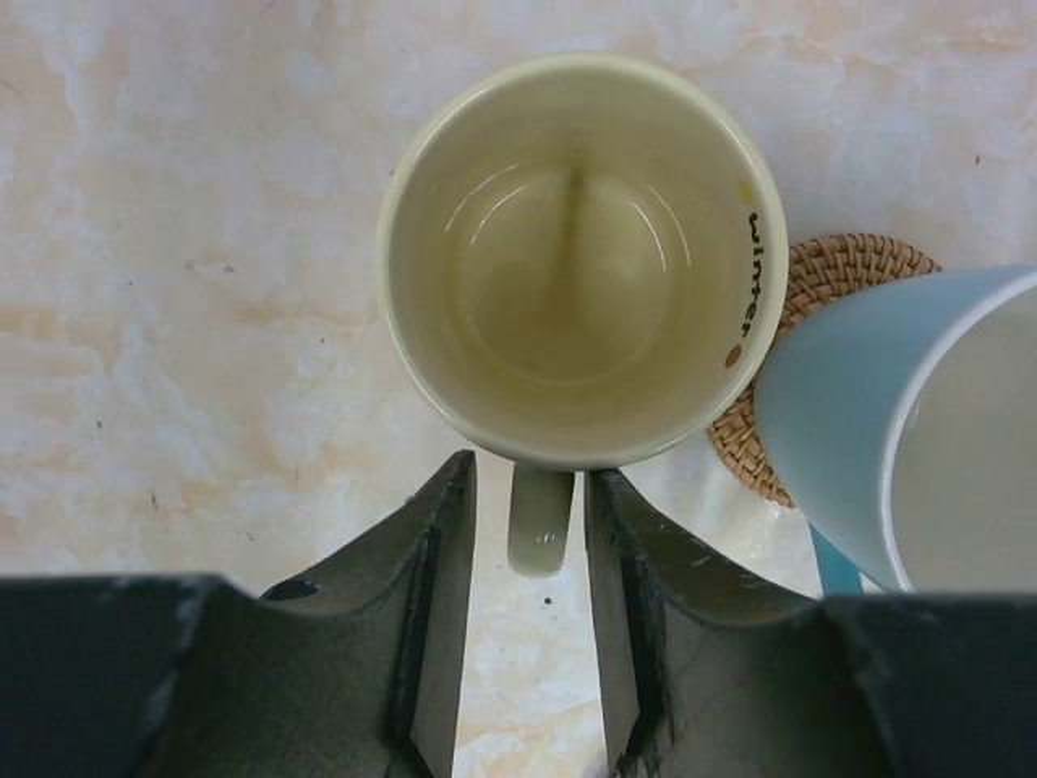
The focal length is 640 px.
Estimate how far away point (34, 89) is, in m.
0.216
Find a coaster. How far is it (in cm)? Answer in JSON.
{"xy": [830, 268], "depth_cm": 21.4}
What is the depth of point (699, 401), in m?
0.125
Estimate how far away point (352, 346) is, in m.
0.225
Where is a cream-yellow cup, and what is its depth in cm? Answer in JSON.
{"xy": [585, 255], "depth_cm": 16.4}
